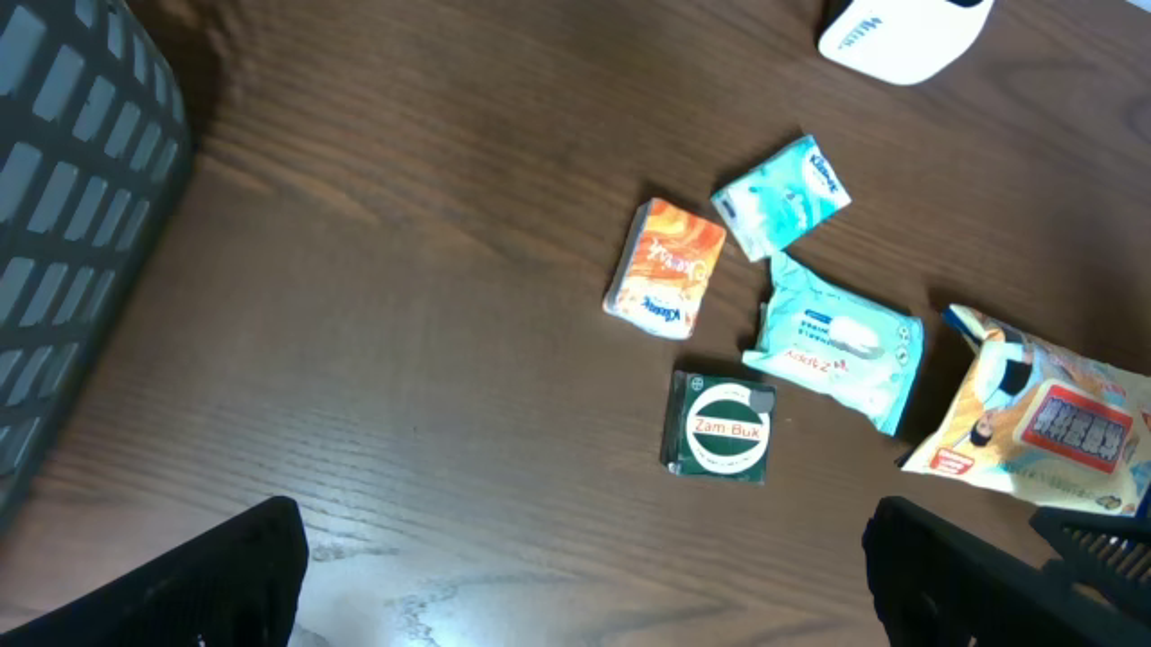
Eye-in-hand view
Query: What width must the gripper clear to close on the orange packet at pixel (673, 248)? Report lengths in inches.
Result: 2.2 inches
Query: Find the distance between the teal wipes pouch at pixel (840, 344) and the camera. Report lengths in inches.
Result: 14.6 inches
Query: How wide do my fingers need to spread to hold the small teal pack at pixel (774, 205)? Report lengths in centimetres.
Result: 5.0 centimetres
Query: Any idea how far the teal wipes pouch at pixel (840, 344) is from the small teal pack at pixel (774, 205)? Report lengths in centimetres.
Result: 9.7 centimetres
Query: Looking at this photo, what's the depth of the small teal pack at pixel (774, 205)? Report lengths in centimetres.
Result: 36.7 centimetres
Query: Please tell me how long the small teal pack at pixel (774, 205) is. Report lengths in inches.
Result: 3.0 inches
